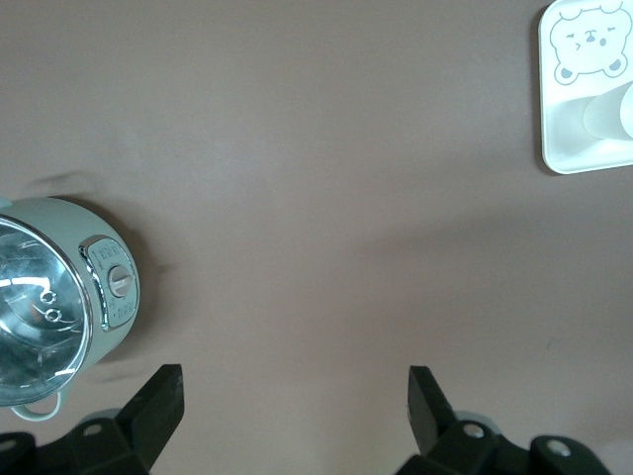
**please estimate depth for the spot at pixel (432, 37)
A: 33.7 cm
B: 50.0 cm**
B

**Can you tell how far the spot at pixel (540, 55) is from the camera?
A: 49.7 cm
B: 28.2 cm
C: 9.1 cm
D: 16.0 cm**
A

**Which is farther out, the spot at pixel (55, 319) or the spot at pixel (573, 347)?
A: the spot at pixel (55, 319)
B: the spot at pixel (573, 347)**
B

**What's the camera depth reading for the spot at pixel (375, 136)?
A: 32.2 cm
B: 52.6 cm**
B

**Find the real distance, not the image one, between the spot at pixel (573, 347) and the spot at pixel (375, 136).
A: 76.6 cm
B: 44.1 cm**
B

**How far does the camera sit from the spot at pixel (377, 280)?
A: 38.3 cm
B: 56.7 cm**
B

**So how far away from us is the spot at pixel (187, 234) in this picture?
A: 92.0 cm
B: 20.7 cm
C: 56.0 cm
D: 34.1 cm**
C

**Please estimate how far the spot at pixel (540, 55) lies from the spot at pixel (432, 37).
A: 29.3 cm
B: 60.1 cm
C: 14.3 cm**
C

